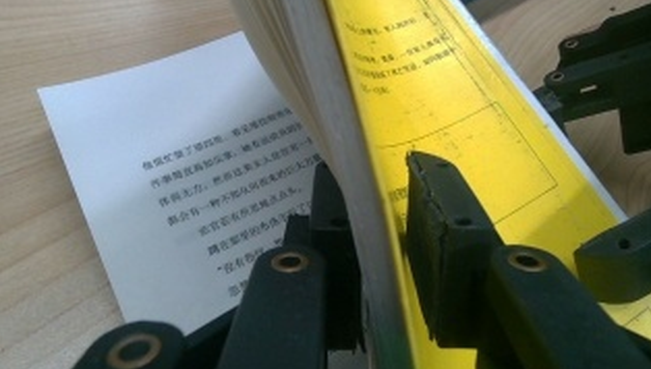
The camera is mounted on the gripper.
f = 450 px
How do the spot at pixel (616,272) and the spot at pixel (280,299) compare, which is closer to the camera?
the spot at pixel (280,299)

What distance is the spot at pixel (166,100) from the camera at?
0.173 m

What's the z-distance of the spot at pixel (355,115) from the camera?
0.079 m

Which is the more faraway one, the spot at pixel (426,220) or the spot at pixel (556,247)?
the spot at pixel (556,247)

